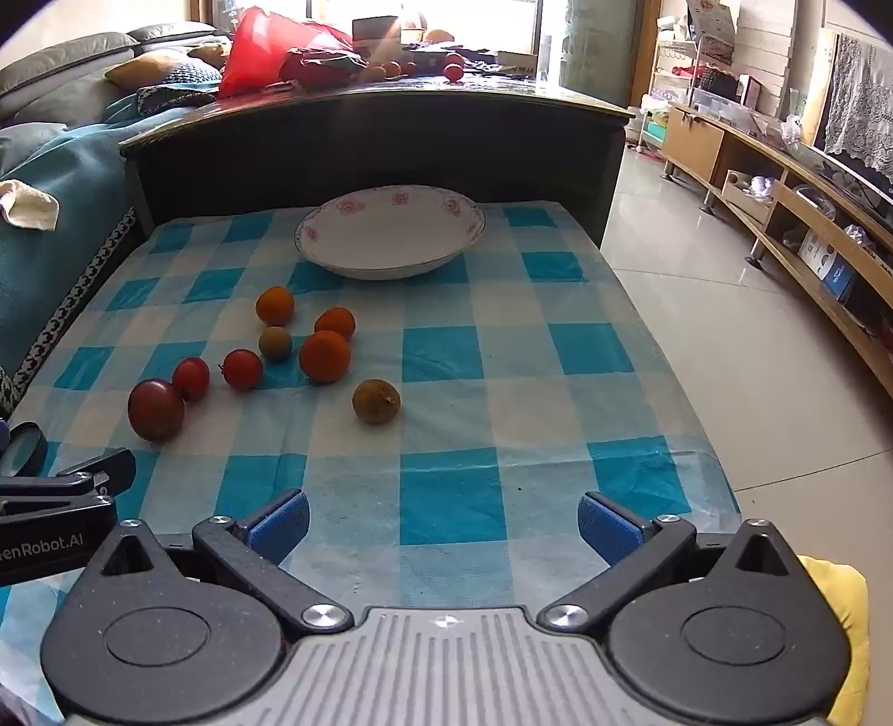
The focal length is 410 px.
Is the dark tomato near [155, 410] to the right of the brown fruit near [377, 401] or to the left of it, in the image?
left

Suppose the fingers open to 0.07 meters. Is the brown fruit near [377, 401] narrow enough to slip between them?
yes

